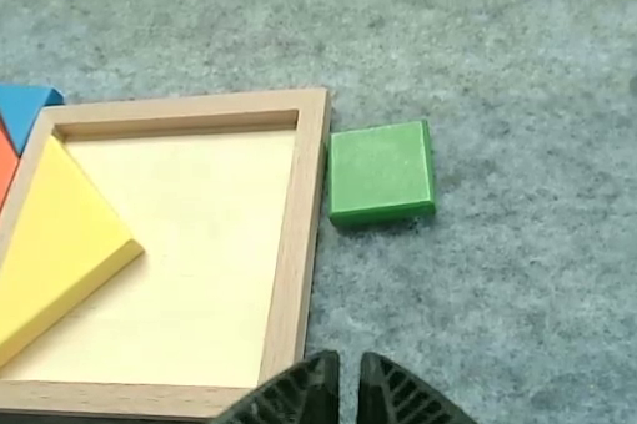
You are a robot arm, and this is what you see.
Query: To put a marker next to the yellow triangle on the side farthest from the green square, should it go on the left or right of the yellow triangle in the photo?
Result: left
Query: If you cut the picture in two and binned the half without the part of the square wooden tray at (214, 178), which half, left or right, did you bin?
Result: right
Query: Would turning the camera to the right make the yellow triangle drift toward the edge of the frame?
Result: yes
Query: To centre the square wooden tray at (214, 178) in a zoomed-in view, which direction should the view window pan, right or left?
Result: left
